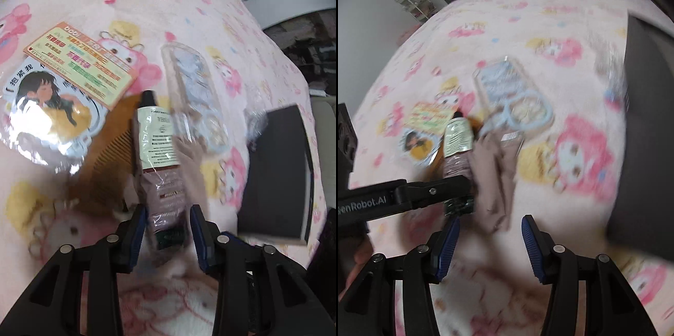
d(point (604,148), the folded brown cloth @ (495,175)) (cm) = 11.6
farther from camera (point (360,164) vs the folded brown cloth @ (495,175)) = point (360,164)
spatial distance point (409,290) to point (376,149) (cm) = 34.0
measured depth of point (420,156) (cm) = 21.6
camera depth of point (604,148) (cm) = 14.1
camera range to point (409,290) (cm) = 4.0
